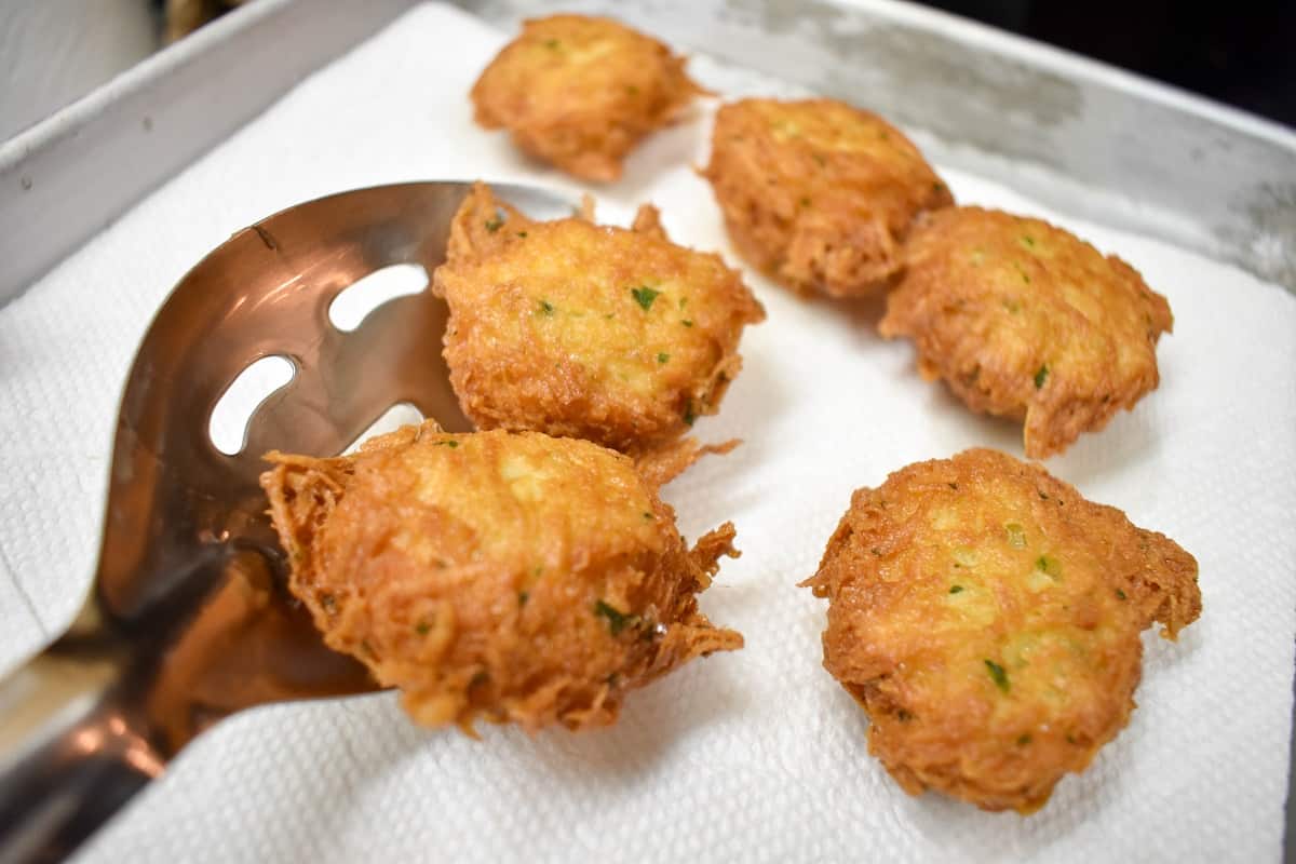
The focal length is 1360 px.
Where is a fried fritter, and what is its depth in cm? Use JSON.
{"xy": [495, 574], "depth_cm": 18.6}
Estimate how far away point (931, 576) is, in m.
0.208
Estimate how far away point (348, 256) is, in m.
0.237
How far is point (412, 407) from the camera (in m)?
0.232
